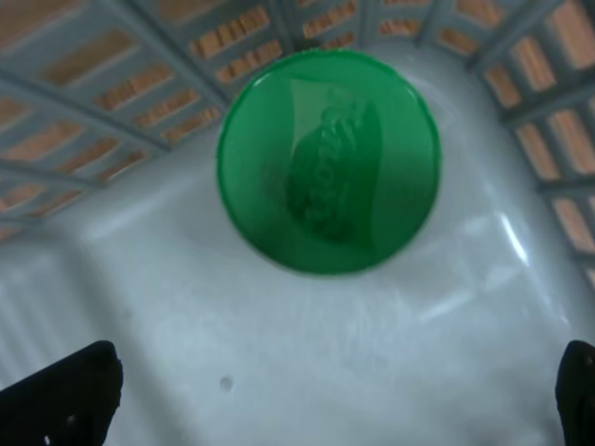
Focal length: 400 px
green disc position in the image ... [327, 157]
